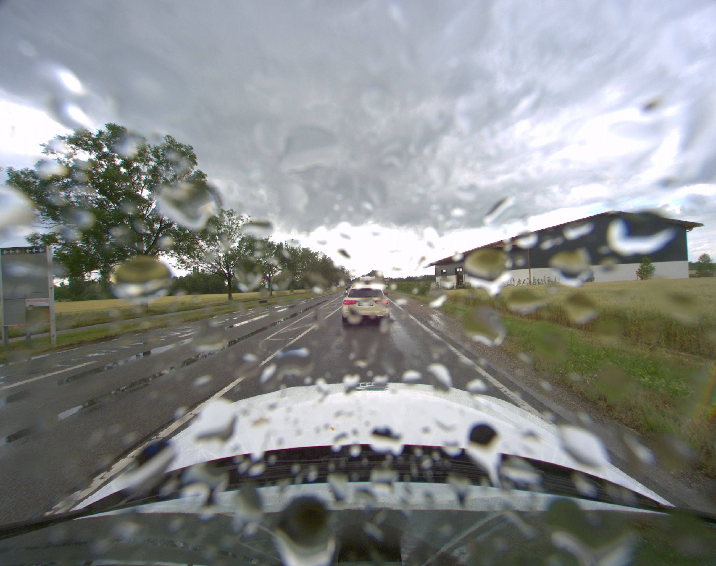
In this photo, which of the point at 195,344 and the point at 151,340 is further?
the point at 151,340

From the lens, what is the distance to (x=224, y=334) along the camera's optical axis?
918 cm

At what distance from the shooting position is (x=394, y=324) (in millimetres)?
9348

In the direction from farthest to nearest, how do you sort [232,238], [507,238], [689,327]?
[507,238], [232,238], [689,327]

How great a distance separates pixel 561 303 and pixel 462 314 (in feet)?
11.7

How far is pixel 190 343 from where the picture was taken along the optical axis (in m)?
7.88

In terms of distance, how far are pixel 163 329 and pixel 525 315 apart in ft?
53.8

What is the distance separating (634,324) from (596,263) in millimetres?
41191

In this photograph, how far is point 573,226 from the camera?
3859cm

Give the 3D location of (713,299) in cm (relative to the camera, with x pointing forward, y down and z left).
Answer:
(761, 52, -996)

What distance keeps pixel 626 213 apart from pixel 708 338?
44.9m

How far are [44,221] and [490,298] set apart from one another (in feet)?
91.3

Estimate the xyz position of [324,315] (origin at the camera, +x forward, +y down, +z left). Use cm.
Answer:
(1303, 163, 186)

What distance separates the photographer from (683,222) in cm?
3761

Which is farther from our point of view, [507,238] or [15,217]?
[507,238]

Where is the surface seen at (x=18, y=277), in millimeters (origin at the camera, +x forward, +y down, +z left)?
(9103, -126, 11711)

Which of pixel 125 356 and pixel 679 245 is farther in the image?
pixel 679 245

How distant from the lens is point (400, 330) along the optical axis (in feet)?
27.7

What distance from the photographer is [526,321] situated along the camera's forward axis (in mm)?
10646

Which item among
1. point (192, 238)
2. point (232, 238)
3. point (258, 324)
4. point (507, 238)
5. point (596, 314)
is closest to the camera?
point (596, 314)

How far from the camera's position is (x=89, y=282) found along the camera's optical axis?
18422 mm

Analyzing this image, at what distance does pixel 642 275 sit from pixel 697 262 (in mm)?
6963

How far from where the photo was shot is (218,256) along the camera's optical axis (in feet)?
106
